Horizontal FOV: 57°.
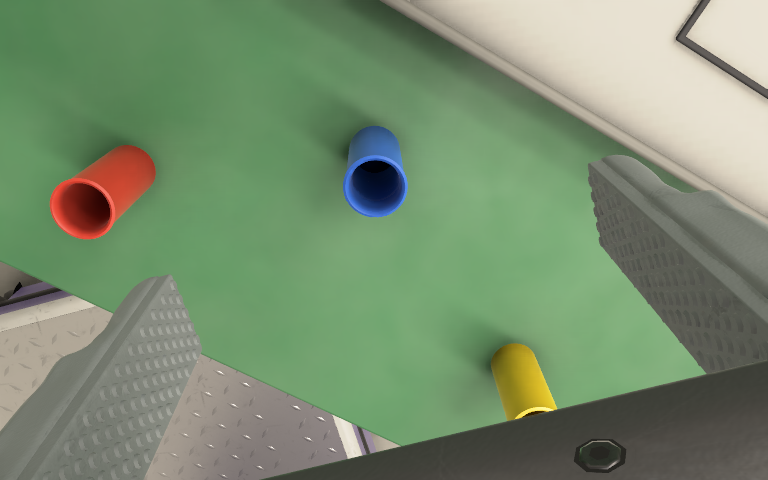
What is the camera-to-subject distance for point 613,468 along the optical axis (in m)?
0.064

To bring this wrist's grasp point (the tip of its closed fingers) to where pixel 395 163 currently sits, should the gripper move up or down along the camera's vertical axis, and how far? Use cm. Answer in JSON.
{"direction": "up", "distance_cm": 3.3}

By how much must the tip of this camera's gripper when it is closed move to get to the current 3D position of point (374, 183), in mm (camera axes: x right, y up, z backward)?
(-4, 29, -105)

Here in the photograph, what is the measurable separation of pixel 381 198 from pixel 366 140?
2.5 centimetres

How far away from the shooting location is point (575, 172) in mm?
310

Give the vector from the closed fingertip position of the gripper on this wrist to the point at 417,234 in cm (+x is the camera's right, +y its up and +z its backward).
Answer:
(1.5, 0.8, -13.4)

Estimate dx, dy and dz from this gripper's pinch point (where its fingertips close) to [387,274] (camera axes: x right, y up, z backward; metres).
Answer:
(0.001, -0.011, -0.140)

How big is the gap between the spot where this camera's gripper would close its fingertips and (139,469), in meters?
0.078

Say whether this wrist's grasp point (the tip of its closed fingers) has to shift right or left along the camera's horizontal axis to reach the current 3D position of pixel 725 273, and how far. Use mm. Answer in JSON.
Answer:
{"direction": "right", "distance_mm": 53}

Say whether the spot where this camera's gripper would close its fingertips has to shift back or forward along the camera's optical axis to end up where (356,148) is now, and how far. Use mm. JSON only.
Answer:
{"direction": "forward", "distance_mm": 88}

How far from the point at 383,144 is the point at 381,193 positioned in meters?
0.019

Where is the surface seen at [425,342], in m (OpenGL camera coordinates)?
(0.020, -0.049, -0.339)

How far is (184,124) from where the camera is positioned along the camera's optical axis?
0.299m

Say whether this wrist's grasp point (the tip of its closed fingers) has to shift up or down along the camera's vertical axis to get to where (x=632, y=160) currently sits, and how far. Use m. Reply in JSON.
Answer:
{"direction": "up", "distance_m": 0.024}

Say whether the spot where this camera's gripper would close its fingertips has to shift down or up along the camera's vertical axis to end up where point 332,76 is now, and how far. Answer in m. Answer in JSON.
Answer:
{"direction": "up", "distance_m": 0.074}

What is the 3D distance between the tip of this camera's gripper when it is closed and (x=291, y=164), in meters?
0.133

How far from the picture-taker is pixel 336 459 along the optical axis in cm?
103.2

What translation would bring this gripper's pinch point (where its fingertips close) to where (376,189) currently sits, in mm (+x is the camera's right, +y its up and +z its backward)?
(-4, 26, -97)

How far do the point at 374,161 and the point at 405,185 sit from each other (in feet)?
0.176

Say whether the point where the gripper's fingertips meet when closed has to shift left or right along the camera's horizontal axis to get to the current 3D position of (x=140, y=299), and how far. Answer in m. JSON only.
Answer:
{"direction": "left", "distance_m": 0.060}
